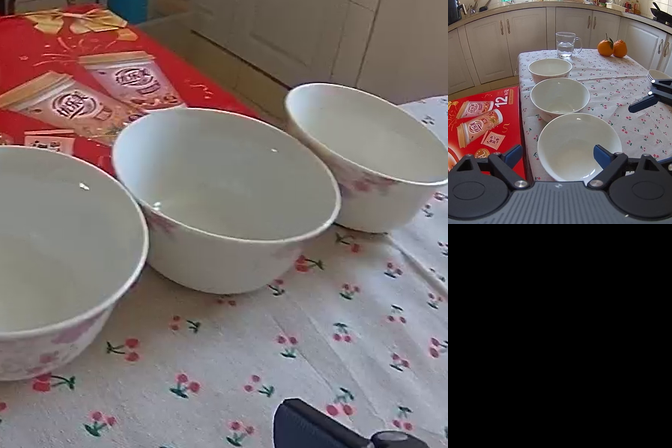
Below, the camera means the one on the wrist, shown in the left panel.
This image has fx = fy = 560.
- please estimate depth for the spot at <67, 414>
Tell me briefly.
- Depth: 20.1 centimeters.
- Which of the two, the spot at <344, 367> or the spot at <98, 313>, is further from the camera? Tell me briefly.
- The spot at <344, 367>.
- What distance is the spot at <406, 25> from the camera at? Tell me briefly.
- Approximately 122.4 centimeters.
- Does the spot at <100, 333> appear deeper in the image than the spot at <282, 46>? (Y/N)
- N
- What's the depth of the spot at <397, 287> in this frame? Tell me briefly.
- The camera is 30.6 centimeters from the spot at <397, 287>.
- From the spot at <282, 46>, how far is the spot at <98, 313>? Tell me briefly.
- Somewhere around 147.9 centimeters.
